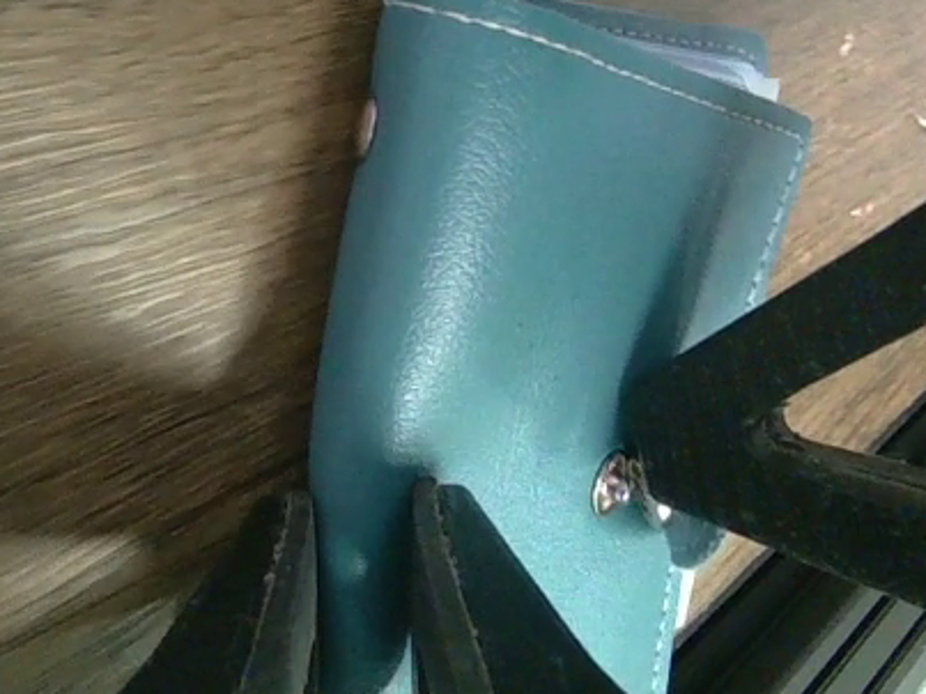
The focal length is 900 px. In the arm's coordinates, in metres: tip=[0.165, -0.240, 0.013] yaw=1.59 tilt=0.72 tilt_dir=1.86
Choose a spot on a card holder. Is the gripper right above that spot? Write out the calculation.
Card holder: at (575, 182)
Going straight down, the gripper lands at: (364, 542)
Offset right in the image ≈ 0.030 m
Offset up in the image ≈ 0.034 m
Image right, in the arm's axes = (cos(yaw), sin(yaw)) = (cos(1.59), sin(1.59)) = (-0.019, 1.000)
Image up, in the arm's axes = (-sin(yaw), cos(yaw)) = (-1.000, -0.019)
Move = offset right · image right + offset up · image up = 0.030 · (-0.019, 1.000) + 0.034 · (-1.000, -0.019) = (-0.035, 0.029) m
Goal = tip + move = (0.165, -0.240) + (-0.035, 0.029) = (0.130, -0.211) m
Distance to move = √((-0.035)² + 0.029²) = 0.045 m
Lined up (within 0.02 m)? 0.045 ≥ 0.02, so no
